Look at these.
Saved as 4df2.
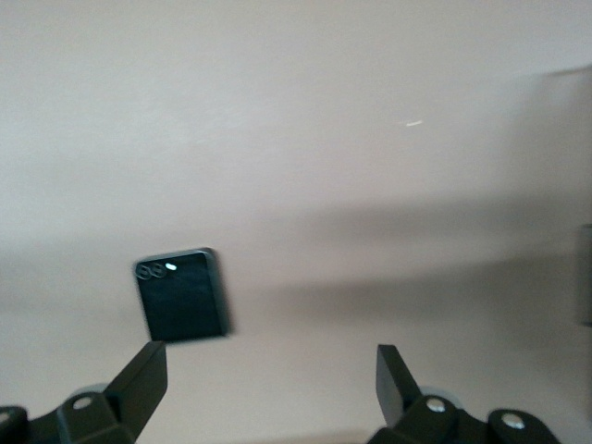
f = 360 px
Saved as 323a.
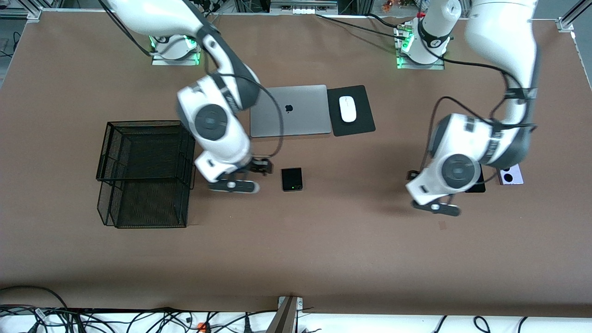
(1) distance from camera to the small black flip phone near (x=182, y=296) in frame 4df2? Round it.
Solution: 0.32 m
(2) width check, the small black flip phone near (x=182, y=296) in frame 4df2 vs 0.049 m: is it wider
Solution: yes
